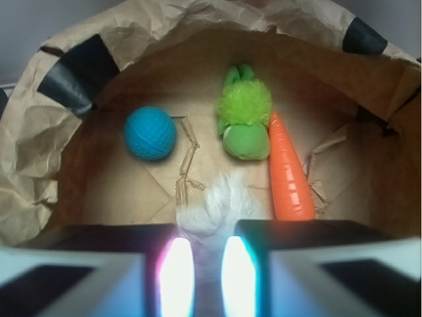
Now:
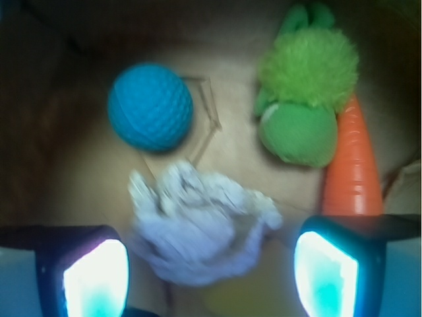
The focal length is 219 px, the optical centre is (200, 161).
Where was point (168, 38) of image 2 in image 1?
[155, 94]
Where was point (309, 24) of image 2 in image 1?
[240, 78]
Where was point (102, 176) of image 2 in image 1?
[123, 191]
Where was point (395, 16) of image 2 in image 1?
[289, 64]
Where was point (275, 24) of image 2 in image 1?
[221, 78]
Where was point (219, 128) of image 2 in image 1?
[198, 146]
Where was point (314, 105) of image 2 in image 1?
[249, 124]
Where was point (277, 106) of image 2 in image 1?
[230, 127]
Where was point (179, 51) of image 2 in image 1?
[163, 101]
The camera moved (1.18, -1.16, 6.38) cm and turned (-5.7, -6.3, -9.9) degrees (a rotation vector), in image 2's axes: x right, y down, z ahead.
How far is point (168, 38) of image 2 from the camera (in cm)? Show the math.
Match in image 1: (155, 94)
Lens distortion: small
With the camera's turn undone = (155, 94) rotated by (5.7, 6.3, 9.9) degrees = (193, 66)
Shift in y = 66 - 38 = 28 px
Pixels from centre = 66 - 161 = -95 px
Depth = (focal length * move down - pixels from centre * move ahead) / shift = (219 * (-1.16) - (-95) * 6.38) / 28 = (-254.04 - (-606.1)) / 28 = 352.06 / 28 = 12.6 cm
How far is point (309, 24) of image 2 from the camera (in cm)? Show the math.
Match in image 1: (240, 78)
Lens distortion: too large to triangulate
Depth ~ 9.5 cm
